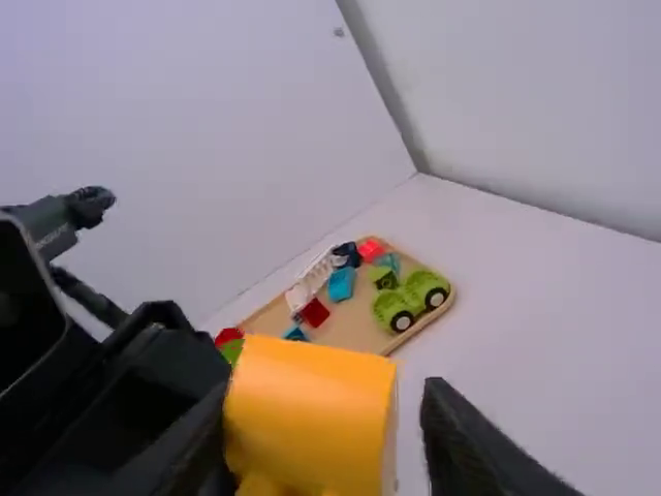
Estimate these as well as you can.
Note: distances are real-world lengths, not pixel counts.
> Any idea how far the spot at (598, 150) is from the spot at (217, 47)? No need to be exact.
Around 58 cm.
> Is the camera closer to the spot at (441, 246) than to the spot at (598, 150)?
No.
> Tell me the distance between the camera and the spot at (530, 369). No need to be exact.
Around 36 cm.
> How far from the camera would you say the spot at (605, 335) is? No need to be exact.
Around 35 cm.
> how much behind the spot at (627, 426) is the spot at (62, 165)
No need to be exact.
Around 37 cm.
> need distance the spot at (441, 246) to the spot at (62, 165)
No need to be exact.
Around 61 cm.
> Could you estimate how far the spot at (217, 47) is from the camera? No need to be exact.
Around 67 cm.
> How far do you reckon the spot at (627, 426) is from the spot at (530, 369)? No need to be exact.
Around 8 cm.
